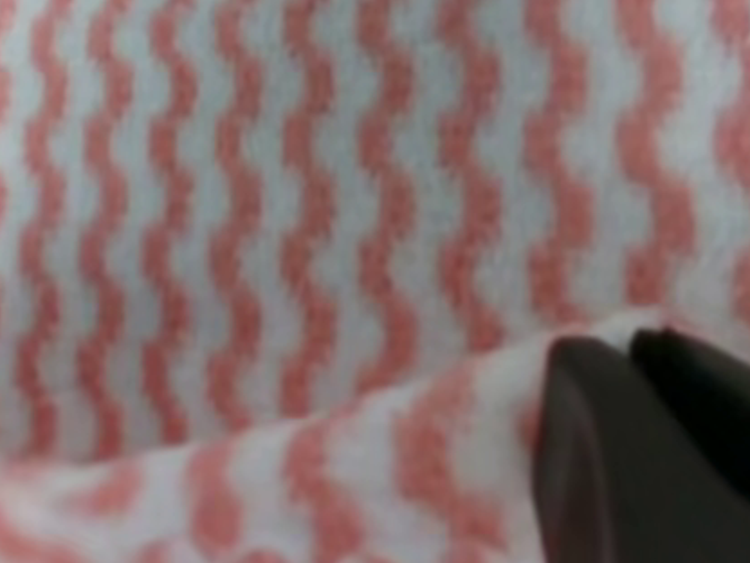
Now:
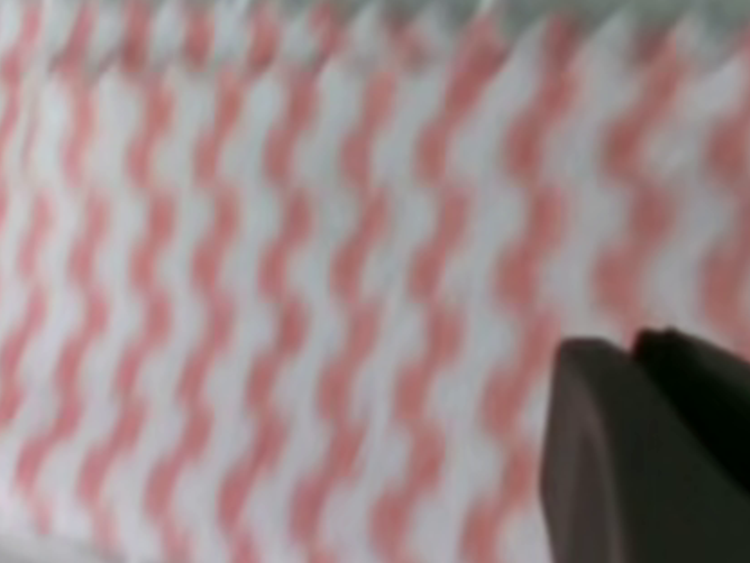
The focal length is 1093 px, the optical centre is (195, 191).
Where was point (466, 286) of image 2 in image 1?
[332, 161]
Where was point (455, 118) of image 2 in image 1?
[301, 12]
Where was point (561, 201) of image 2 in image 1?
[406, 65]
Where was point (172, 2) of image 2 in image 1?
out of view
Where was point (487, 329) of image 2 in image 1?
[356, 197]
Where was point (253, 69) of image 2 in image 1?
[114, 9]
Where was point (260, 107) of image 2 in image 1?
[124, 41]
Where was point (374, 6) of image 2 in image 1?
out of view
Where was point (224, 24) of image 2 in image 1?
out of view
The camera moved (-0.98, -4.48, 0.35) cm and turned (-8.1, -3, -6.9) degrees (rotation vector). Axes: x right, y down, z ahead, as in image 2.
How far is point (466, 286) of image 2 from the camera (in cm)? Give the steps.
Match in image 1: (332, 161)
Lens distortion: small
Corrected for the turn = (332, 161) rotated by (8.1, 3, 6.9) degrees = (405, 25)
Shift in y = 25 - 286 = -261 px
Pixels from centre = 25 - 191 = -166 px
Depth = (focal length * move down - pixels from centre * move ahead) / shift = (1093 * (-4.48) - (-166) * 0.35) / (-261) = (-4896.64 - (-58.1)) / (-261) = -4838.54 / (-261) = 18.5 cm
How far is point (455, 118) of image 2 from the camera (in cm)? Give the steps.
Match in image 1: (301, 12)
Lens distortion: small
Corrected for the turn = (301, 12) rotated by (8.1, 3, 6.9) degrees = (395, -135)
Shift in y = -135 - 118 = -253 px
Pixels from centre = -135 - 191 = -326 px
Depth = (focal length * move down - pixels from centre * move ahead) / shift = (1093 * (-4.48) - (-326) * 0.35) / (-253) = (-4896.64 - (-114.1)) / (-253) = -4782.54 / (-253) = 18.9 cm
